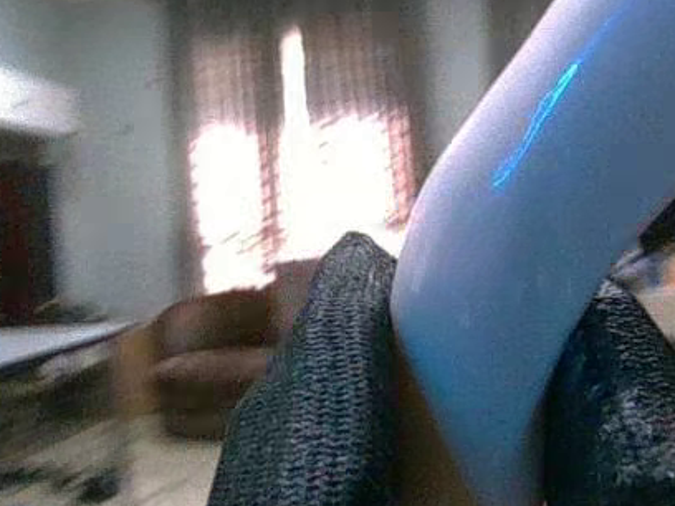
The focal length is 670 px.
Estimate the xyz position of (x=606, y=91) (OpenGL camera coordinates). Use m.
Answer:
(0.027, 0.016, -0.065)

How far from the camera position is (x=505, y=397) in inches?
2.81

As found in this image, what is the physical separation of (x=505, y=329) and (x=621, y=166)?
21 millimetres

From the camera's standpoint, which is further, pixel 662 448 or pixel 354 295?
pixel 354 295

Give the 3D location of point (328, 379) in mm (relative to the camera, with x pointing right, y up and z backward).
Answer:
(-1, -12, -64)

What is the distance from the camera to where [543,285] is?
6.9cm

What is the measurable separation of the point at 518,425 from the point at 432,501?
1.5cm

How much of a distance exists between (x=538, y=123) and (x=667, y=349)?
27mm

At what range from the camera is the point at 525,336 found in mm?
70

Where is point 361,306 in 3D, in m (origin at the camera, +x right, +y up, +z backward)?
(0.003, -0.006, -0.075)

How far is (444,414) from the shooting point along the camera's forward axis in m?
0.075

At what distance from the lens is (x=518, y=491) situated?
0.075 meters

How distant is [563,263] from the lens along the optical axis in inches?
2.69

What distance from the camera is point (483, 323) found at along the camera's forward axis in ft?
0.231

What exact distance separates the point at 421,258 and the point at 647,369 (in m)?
0.026

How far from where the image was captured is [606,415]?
0.060 metres

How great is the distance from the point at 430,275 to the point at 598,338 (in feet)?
0.062

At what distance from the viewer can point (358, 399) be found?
0.062 metres
